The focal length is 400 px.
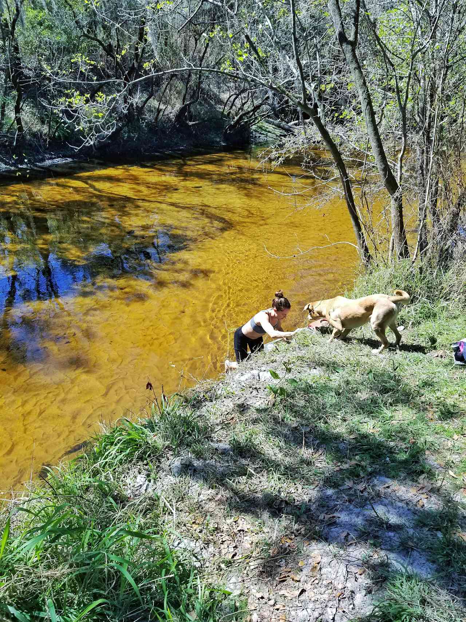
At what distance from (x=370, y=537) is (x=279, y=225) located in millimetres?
9933

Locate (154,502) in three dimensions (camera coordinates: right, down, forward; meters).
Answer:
(-0.57, 1.40, 2.95)

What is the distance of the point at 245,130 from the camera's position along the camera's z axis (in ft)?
77.6

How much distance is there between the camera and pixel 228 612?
87.0 inches

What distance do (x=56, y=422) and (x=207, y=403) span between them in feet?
7.41

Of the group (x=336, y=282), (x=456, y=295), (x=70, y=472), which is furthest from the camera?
(x=336, y=282)

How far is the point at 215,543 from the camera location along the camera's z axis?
2.64 metres

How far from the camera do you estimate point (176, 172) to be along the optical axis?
1742 centimetres

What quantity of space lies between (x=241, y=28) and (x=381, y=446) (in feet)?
17.6

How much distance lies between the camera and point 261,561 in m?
2.49

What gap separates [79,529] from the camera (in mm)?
2322

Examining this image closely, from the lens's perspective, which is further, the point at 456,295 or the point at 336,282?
the point at 336,282

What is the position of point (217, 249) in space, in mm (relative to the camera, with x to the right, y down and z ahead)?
(-376, -1531, 10047)

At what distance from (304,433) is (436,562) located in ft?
4.35

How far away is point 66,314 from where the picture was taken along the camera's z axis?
7438mm

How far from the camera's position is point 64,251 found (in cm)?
995

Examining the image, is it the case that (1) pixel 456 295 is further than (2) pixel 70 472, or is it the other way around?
(1) pixel 456 295

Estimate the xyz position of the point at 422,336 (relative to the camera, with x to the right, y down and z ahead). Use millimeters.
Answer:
(2317, 316, 4938)

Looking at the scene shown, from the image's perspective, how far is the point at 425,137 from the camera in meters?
5.62

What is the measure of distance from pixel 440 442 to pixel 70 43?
1988 centimetres

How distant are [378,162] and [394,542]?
477 centimetres

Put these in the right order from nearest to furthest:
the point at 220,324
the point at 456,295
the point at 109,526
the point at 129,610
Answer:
the point at 129,610, the point at 109,526, the point at 456,295, the point at 220,324

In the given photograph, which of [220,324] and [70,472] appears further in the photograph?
[220,324]
